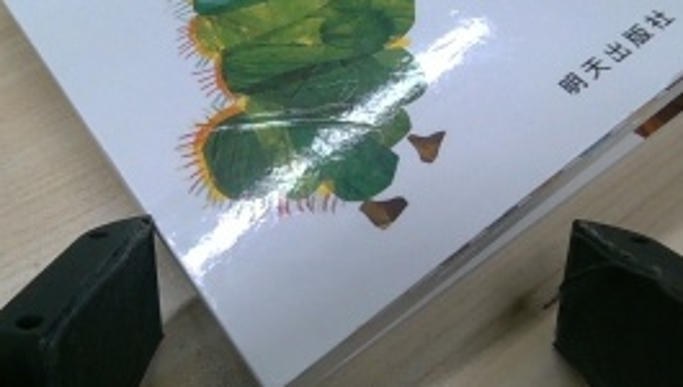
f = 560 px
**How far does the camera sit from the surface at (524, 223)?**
11.6 cm

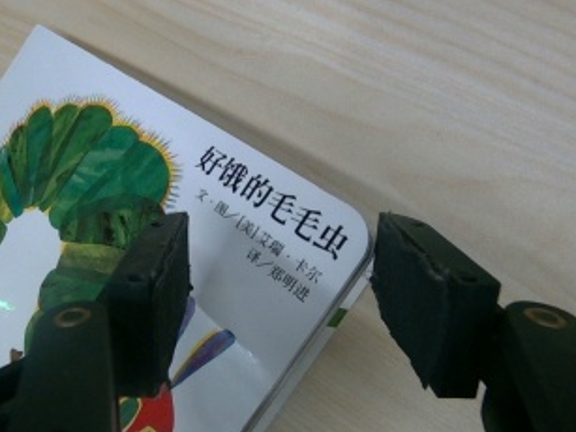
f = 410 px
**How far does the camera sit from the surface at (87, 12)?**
19.1 cm

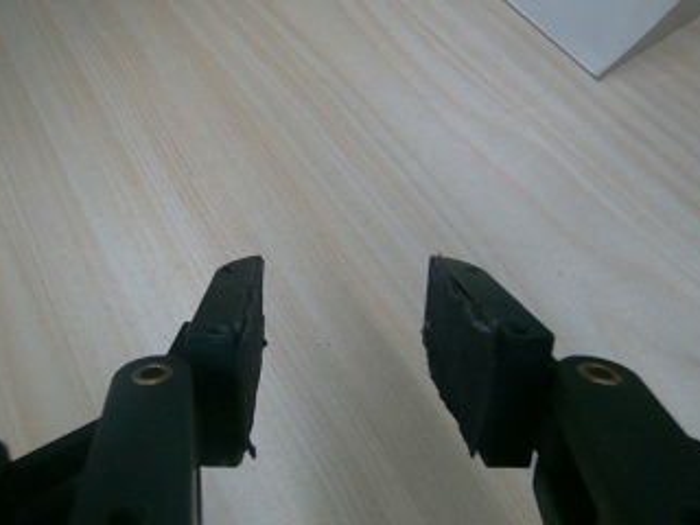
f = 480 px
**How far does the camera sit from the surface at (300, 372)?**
16.6 cm

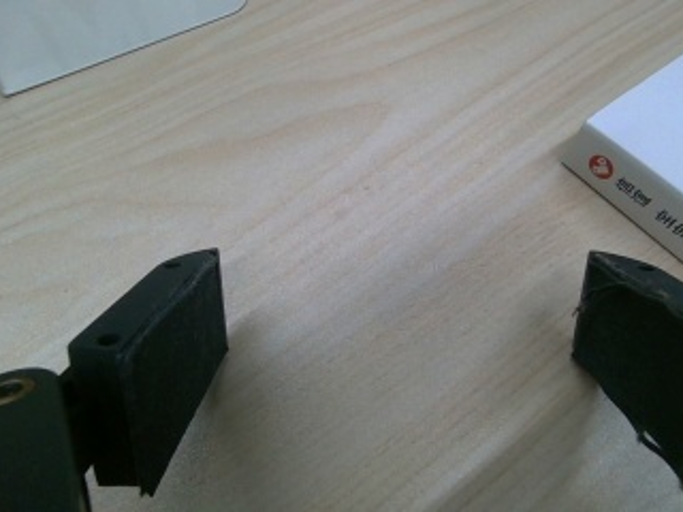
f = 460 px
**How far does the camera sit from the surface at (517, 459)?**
9.0 cm

